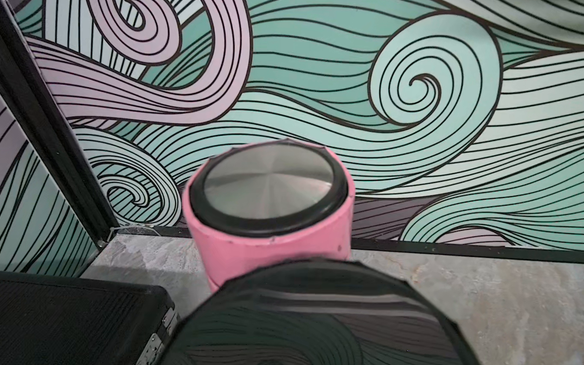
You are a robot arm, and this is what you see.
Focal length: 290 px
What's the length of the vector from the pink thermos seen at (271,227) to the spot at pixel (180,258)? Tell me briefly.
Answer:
341 mm
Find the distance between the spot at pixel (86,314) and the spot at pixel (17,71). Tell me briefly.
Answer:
Just about 264 mm.
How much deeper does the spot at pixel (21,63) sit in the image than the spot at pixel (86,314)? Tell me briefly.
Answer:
It's 94 mm deeper.
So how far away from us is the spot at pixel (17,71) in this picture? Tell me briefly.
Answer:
Roughly 348 mm.
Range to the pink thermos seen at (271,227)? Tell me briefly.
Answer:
Maybe 90 mm.
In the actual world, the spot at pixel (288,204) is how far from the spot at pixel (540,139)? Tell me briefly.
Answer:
Estimated: 359 mm.
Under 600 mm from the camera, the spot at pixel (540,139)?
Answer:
yep
